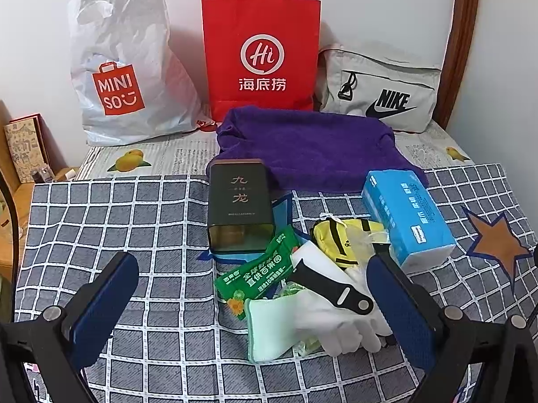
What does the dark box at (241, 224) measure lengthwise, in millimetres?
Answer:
129 millimetres
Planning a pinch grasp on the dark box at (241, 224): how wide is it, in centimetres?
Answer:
7.7 centimetres
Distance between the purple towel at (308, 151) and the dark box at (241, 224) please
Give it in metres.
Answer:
0.256 metres
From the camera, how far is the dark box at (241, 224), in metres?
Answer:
0.310 metres
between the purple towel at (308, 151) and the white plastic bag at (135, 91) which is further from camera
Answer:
the purple towel
